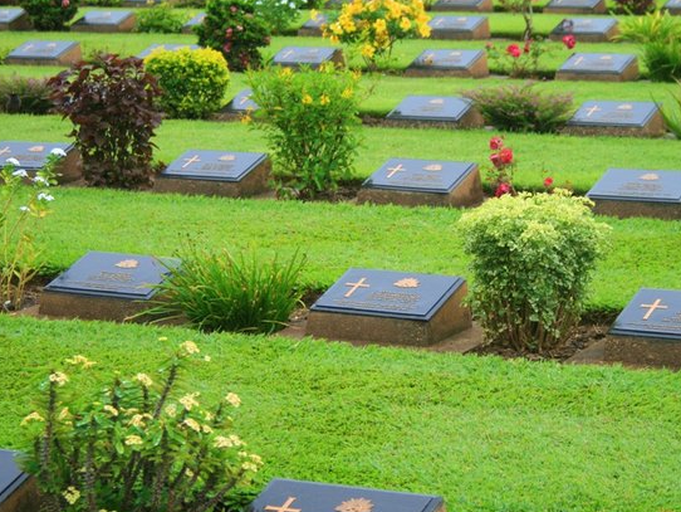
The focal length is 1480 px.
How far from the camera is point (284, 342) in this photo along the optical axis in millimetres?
7777

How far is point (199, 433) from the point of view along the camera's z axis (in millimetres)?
5253

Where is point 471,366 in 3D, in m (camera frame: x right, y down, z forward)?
(0.65, 0.55, 7.34)

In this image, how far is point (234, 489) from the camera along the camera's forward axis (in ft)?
19.2

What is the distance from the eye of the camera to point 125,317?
832 centimetres

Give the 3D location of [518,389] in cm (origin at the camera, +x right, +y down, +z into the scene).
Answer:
(84, 63, 699)

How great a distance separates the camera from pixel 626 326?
7.41m

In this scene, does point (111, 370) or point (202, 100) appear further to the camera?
point (202, 100)

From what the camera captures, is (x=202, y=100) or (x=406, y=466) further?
(x=202, y=100)

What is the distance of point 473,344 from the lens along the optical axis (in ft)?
25.7

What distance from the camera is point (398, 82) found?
15.5 m

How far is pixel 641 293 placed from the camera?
771cm

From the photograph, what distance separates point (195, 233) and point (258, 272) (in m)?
1.57

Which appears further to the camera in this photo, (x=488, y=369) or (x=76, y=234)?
(x=76, y=234)

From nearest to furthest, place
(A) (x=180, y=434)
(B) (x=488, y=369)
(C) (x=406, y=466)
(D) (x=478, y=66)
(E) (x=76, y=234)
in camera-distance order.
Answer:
(A) (x=180, y=434) → (C) (x=406, y=466) → (B) (x=488, y=369) → (E) (x=76, y=234) → (D) (x=478, y=66)

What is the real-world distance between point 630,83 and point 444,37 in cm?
383

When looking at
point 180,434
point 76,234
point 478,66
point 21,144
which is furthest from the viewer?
point 478,66

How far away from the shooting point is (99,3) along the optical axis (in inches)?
862

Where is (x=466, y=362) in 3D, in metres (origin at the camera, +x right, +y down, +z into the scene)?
(0.63, 0.53, 7.41)

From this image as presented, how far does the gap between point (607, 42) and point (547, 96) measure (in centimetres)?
464

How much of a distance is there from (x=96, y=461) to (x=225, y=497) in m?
0.63

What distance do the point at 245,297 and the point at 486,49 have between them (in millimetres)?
8509

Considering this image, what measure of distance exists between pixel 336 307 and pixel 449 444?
171cm
